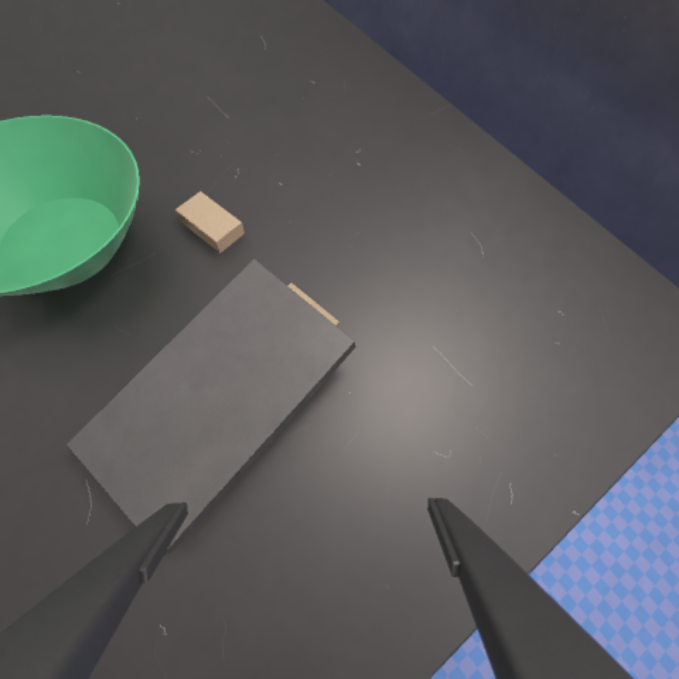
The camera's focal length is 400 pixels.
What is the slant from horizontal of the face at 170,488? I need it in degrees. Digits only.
10

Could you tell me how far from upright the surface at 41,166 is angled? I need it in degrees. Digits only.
36

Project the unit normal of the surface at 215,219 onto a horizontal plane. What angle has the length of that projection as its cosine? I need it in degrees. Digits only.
90

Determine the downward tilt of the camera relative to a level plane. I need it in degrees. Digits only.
65

